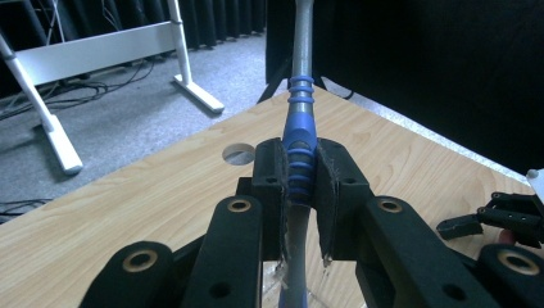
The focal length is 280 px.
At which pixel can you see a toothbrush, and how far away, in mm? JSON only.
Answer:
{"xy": [302, 136], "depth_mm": 104}

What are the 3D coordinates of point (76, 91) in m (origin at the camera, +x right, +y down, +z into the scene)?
(-1.170, -0.374, 1.651)

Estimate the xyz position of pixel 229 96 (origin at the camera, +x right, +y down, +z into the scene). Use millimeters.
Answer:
(-260, -347, 1684)

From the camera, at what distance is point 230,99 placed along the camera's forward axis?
5.472 ft

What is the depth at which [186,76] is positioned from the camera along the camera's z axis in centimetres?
166.3

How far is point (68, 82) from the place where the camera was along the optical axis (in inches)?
67.18

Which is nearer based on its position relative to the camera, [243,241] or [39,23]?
[243,241]

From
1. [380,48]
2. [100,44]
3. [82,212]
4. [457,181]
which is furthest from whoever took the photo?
[100,44]

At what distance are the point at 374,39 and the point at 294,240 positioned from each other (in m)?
1.157

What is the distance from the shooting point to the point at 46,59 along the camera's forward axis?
4.044ft

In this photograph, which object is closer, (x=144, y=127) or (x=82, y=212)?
(x=82, y=212)

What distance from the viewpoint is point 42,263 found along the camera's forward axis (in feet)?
0.902

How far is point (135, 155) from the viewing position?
1261 millimetres

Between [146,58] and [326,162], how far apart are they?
2.247 m

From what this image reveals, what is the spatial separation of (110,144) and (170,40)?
65.1 centimetres

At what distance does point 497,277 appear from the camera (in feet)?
0.175

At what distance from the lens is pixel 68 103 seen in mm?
1556

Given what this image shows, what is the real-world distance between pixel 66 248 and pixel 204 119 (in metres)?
1.249
